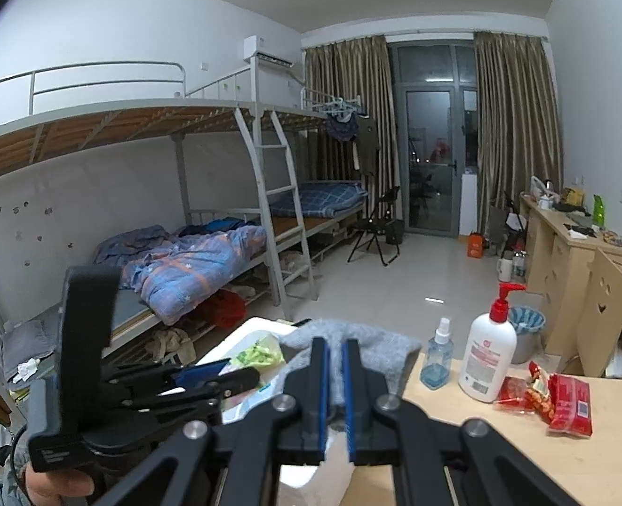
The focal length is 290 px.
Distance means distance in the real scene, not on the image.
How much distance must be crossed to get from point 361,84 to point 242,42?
1583mm

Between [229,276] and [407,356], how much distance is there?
4.854 feet

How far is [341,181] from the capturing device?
3664 mm

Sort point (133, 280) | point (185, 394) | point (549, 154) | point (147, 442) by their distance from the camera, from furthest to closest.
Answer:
point (549, 154) > point (133, 280) > point (185, 394) > point (147, 442)

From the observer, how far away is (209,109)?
1553 millimetres

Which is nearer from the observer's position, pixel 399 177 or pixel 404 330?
pixel 404 330

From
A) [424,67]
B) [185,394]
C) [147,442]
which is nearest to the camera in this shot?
[147,442]

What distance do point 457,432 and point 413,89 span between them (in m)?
3.94

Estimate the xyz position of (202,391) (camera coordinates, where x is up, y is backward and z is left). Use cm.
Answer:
(-8.6, -15.9, 7.1)

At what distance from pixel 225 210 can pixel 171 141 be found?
0.87m

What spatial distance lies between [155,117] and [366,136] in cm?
241.9

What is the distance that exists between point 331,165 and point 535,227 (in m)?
2.71

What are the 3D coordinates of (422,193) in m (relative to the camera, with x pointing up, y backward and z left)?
(0.789, -3.519, -1.437)

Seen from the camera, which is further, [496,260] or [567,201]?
[496,260]

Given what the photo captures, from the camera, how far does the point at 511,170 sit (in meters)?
2.67

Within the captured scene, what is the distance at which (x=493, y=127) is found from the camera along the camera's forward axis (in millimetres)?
2619

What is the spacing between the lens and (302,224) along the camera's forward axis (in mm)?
2090

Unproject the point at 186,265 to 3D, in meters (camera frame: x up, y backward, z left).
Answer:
(-0.057, -1.356, 0.627)

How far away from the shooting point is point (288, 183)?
368.3 cm

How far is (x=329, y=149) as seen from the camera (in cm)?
378.8

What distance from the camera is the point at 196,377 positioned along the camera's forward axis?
19.4 cm

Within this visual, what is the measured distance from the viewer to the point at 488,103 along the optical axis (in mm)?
2569

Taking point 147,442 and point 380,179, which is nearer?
point 147,442
